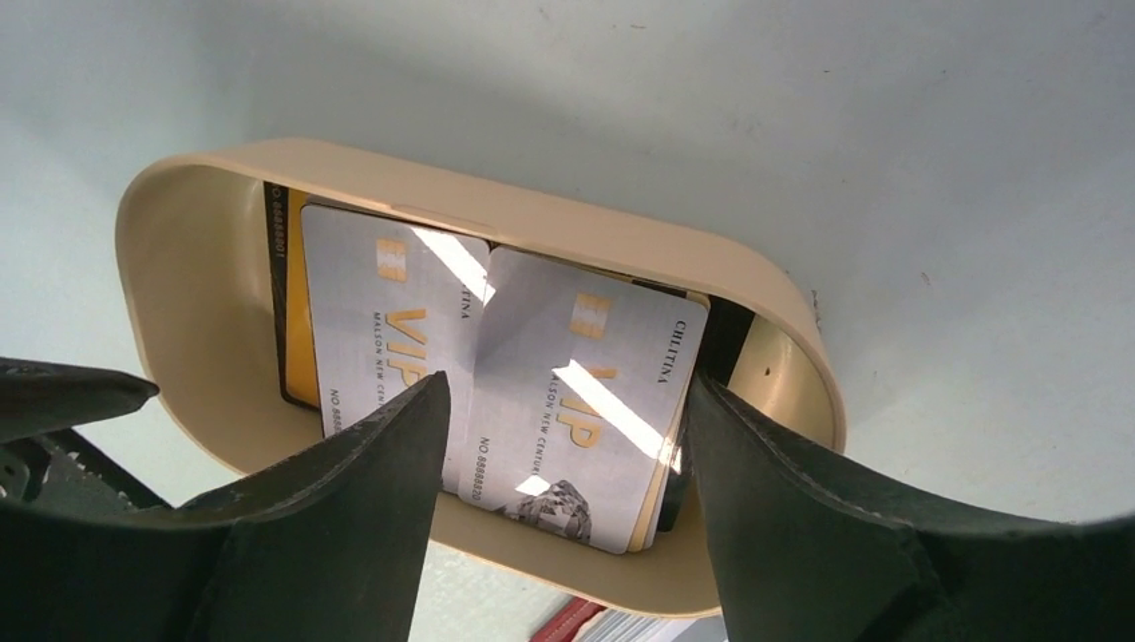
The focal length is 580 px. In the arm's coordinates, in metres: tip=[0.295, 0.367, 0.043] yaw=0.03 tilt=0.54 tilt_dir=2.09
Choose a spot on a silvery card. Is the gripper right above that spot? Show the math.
Silvery card: at (395, 273)
Going straight down, the gripper lands at: (569, 381)
Offset right in the image ≈ -0.048 m
Offset up in the image ≈ 0.025 m
Image right, in the arm's axes = (cos(yaw), sin(yaw)) = (cos(0.03), sin(0.03)) = (1.000, 0.030)
Image up, in the arm's axes = (-sin(yaw), cos(yaw)) = (-0.030, 1.000)
Move = offset right × image right + offset up × image up = -0.048 × (1.000, 0.030) + 0.025 × (-0.030, 1.000) = (-0.049, 0.024) m
Target = tip + move = (0.295, 0.367) + (-0.049, 0.024) = (0.246, 0.391) m
Length of the move = √((-0.049)² + 0.024²) = 0.055 m
Lined up (within 0.02 m)? 0.055 ≥ 0.02, so no
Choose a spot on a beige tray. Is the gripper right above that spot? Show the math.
Beige tray: at (190, 213)
Going straight down, the gripper lands at: (569, 381)
Offset right in the image ≈ -0.116 m
Offset up in the image ≈ 0.036 m
Image right, in the arm's axes = (cos(yaw), sin(yaw)) = (cos(0.03), sin(0.03)) = (1.000, 0.030)
Image up, in the arm's axes = (-sin(yaw), cos(yaw)) = (-0.030, 1.000)
Move = offset right × image right + offset up × image up = -0.116 × (1.000, 0.030) + 0.036 × (-0.030, 1.000) = (-0.117, 0.033) m
Target = tip + move = (0.295, 0.367) + (-0.117, 0.033) = (0.178, 0.400) m
Length of the move = √((-0.117)² + 0.033²) = 0.122 m
Lined up (within 0.02 m)? 0.122 ≥ 0.02, so no
